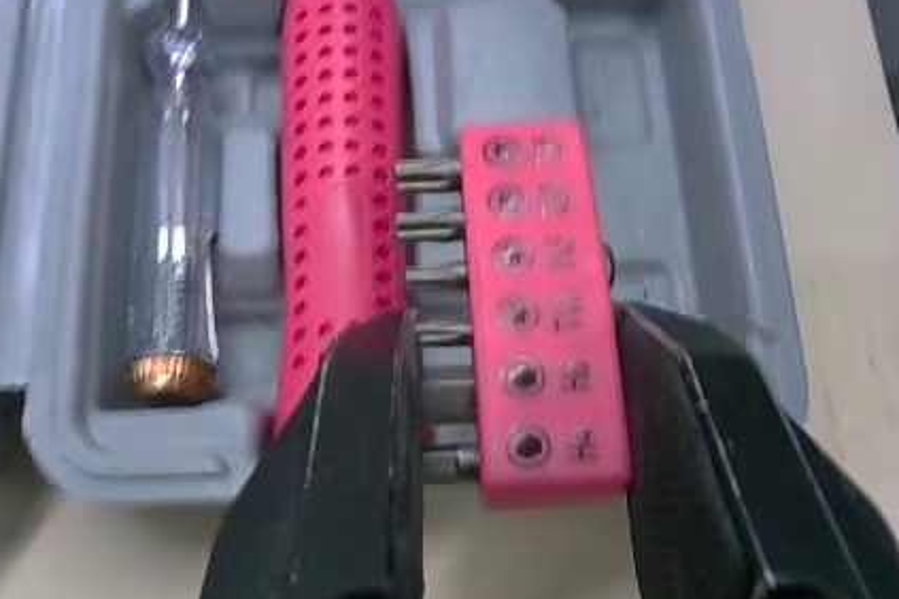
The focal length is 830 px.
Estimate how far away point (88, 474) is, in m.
0.115
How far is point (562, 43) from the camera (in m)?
0.160
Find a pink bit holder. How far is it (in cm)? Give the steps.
Pixel: (526, 275)
Endpoints: (471, 317), (613, 306)
Size in pixels = sqrt((613 - 471)^2 + (317 - 306)^2) = 142 px
True size: about 1.6 cm
Distance from the camera = focal length * true size / size in pixels = 830 * 1.6 / 142 = 9.4 cm
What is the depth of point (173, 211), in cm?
13.9
